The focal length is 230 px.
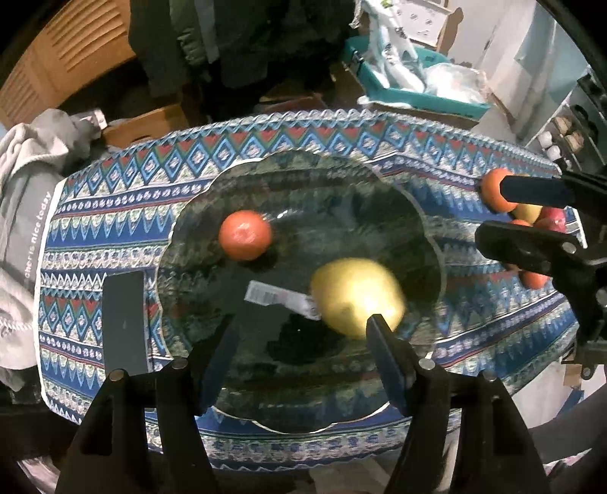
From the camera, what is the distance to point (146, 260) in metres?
0.231

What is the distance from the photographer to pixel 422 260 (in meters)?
0.176

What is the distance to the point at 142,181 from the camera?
9.55 inches

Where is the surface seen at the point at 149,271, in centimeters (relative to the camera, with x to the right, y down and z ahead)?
(-17.7, 1.7, 22.8)

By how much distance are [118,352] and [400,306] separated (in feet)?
0.954

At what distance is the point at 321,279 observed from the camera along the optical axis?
0.571ft

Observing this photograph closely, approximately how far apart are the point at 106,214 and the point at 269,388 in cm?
30.2

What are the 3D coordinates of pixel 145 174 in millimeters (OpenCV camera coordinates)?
(-208, -108, 243)

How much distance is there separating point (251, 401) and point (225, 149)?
0.279 m

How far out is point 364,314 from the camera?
0.154 m

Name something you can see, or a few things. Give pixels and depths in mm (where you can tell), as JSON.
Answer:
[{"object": "teal bin", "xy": [417, 95], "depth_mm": 343}, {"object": "flat black slab", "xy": [123, 323], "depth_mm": 198}, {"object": "barcode label", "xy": [280, 298], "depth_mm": 219}, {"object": "clear glass bowl", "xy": [265, 157]}, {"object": "blue patterned cloth", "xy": [113, 212], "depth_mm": 236}, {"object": "yellow-green pear", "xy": [354, 294], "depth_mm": 158}]

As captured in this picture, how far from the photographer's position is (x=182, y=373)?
0.066 meters

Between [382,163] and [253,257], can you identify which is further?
[382,163]

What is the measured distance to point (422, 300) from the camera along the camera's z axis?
16.8 cm

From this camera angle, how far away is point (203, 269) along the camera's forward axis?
0.749 ft

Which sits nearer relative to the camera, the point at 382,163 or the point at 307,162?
the point at 307,162

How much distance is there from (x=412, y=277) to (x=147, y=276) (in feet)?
0.900

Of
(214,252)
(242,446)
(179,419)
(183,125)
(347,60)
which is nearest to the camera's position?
(179,419)
